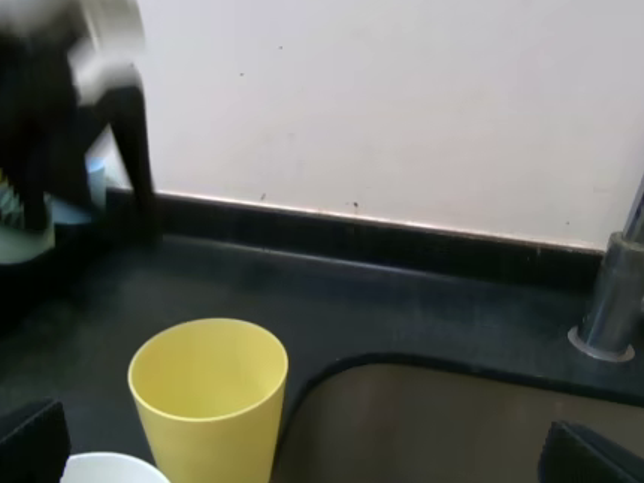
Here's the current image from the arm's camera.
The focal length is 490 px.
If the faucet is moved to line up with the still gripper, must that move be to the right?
No
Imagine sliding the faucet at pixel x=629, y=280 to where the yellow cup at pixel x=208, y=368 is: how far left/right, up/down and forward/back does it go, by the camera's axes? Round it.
Left: 0.29 meters / down: 0.05 meters / back: 0.08 meters
